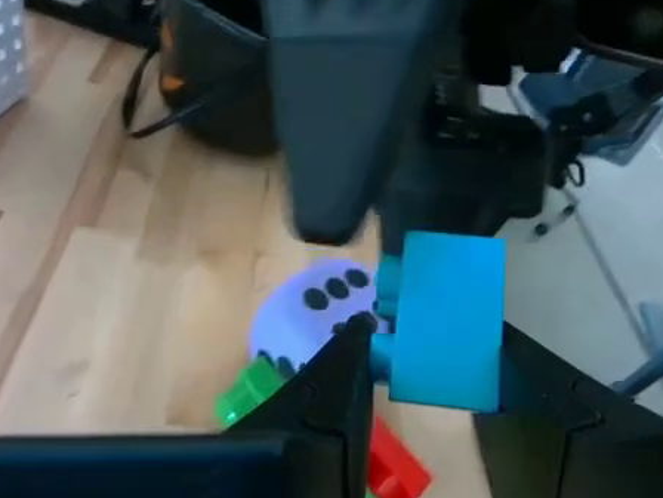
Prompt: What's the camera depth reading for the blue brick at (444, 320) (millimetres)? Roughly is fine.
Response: 84 mm

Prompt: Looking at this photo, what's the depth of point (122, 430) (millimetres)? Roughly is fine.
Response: 289 mm

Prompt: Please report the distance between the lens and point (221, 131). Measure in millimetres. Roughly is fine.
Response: 458 mm

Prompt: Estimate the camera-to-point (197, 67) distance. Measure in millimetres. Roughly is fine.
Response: 414 mm

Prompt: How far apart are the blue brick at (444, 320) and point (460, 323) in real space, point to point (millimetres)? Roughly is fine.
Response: 3 mm

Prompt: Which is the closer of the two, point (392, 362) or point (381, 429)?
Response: point (392, 362)

